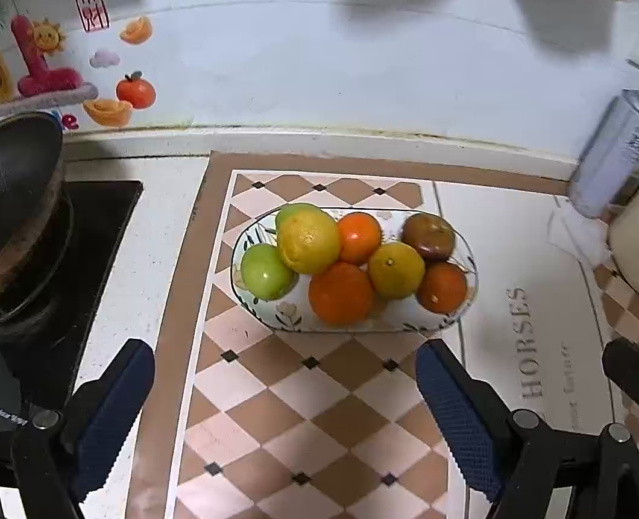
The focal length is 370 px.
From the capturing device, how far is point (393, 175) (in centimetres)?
51.3

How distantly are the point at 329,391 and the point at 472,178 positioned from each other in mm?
379

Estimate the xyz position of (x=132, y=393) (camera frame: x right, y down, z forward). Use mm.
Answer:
(-52, 39, 91)

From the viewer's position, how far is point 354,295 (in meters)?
0.35

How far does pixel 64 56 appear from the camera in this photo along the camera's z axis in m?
0.36

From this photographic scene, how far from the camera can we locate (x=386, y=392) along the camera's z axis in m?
0.35

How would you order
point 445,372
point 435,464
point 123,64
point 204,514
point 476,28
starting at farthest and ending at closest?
point 123,64, point 476,28, point 435,464, point 204,514, point 445,372

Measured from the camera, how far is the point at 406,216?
442mm

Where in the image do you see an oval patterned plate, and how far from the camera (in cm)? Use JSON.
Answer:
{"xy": [413, 315], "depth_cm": 38.4}

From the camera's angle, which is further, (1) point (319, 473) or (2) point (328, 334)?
(2) point (328, 334)

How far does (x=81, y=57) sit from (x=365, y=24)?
379 millimetres

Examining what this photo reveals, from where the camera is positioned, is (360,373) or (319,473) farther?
(360,373)

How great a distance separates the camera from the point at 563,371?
0.36m

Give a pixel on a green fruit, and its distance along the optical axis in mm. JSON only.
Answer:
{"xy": [267, 271], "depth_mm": 359}

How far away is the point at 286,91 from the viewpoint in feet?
1.46

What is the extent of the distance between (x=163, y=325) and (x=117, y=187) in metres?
0.24

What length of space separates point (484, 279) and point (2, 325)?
0.62m

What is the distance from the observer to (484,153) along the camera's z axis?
0.51 metres

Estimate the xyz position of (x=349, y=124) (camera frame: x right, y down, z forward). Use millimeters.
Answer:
(44, -188, 492)
